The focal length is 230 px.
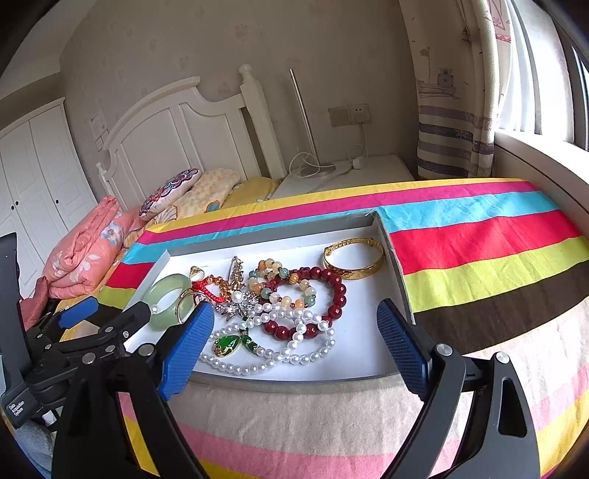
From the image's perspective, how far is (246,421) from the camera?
0.119 meters

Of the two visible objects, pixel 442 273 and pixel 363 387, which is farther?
pixel 442 273

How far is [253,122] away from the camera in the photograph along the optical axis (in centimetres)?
90.0

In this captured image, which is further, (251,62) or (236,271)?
(251,62)

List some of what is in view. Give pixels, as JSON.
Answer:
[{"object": "red bead bracelet", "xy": [338, 291]}, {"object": "gold bangle", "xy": [353, 254]}]

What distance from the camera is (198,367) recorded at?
0.161 meters

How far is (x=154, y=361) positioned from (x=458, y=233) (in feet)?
0.926

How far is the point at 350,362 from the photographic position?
0.140 meters

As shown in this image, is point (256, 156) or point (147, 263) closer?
point (147, 263)

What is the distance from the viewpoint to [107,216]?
34.95 inches

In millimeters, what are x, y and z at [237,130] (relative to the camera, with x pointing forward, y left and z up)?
(952, 274, 533)

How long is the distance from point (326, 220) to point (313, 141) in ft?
2.478

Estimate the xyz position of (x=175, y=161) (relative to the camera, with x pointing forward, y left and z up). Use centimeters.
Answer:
(111.2, 69.4, 47.5)

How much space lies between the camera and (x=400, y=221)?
0.257 meters

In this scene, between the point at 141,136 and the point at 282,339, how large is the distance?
4.860 feet

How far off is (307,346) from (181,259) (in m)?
0.227

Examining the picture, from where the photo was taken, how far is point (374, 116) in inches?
32.34

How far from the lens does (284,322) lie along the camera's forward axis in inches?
6.82
